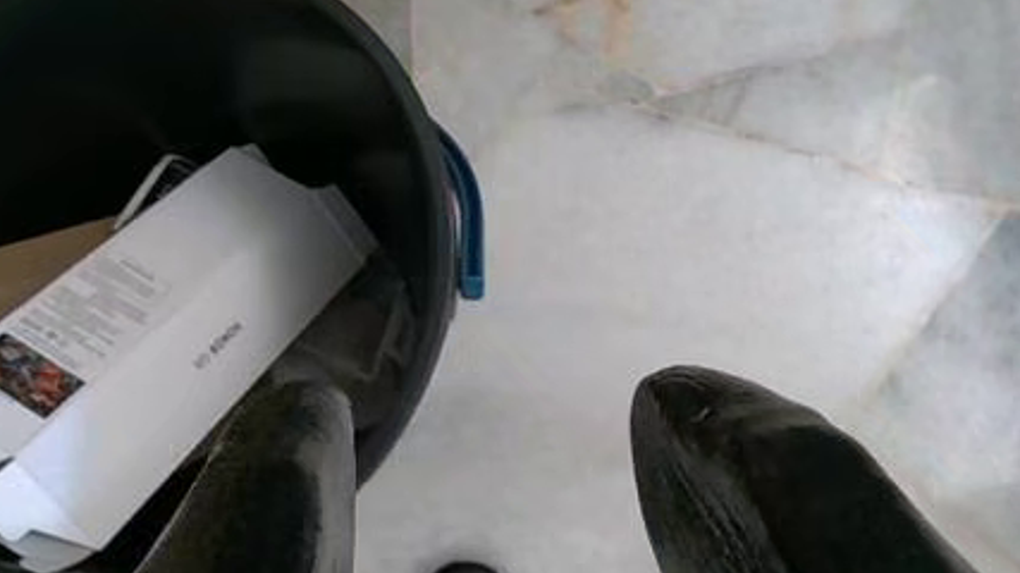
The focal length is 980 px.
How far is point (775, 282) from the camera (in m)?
0.672
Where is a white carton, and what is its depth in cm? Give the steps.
Position in the image: (94, 390)
Opposite edges: (60, 278), (192, 444)
Size in the image = √((192 − 60)² + (444 − 278)²) = 212 px
Physical size ≈ 11.0 cm
Depth = focal length × physical size / size in the image = 980 × 11.0 / 212 = 50.8 cm
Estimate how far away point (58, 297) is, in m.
0.497
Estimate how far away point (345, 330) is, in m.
0.596
